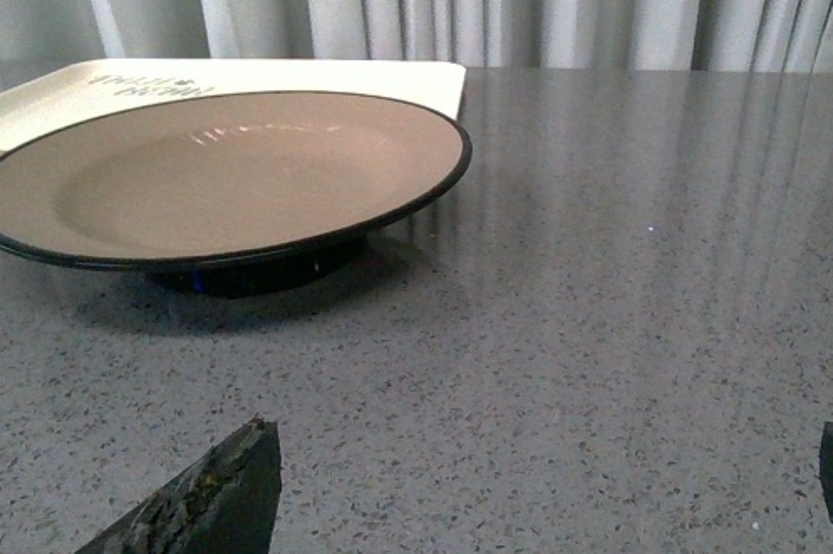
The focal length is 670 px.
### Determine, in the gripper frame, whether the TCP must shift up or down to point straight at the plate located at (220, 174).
down

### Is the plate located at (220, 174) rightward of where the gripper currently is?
Nope

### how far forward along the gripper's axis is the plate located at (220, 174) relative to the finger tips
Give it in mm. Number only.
290

